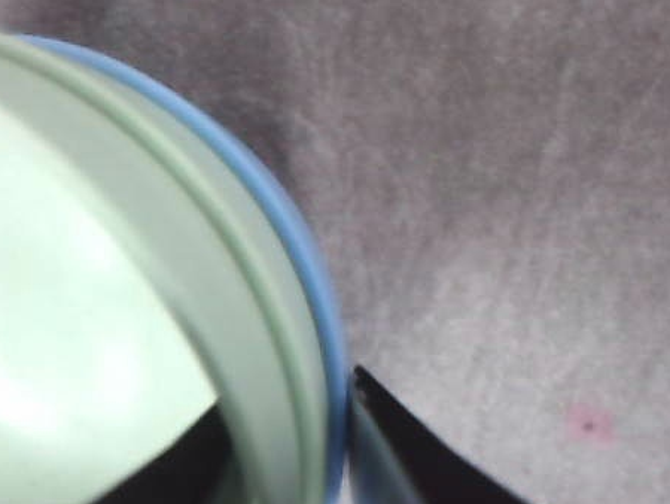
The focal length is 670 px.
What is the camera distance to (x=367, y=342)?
175mm

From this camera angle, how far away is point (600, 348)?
0.166m

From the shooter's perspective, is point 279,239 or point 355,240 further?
point 355,240

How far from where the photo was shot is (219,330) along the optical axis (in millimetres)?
89

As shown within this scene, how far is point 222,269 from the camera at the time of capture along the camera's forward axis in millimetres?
98

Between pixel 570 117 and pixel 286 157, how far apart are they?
6.8 centimetres

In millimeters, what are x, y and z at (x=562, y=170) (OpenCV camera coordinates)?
(53, -19, 161)

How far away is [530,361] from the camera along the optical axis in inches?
6.65

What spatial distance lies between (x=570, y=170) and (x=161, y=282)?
0.364 feet

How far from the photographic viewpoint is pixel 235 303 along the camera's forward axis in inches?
3.82

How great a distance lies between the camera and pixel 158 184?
9.6 centimetres

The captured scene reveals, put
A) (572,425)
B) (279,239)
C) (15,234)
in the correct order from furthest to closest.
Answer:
(572,425) > (15,234) > (279,239)

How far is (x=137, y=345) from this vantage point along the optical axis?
0.157 m

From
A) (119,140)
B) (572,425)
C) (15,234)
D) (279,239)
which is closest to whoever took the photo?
(119,140)

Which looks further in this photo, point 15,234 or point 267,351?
point 15,234

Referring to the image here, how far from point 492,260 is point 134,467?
100mm

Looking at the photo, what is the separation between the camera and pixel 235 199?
4.33 inches

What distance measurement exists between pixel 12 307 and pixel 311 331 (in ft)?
0.264

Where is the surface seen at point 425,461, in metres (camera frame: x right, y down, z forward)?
(0.013, 0.029, 0.094)

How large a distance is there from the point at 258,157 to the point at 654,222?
0.314 feet

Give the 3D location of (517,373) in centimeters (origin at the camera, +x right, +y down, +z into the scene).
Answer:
(4.5, 3.0, 17.0)

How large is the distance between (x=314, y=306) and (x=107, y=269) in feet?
0.185

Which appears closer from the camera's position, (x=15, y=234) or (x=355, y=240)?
(x=15, y=234)
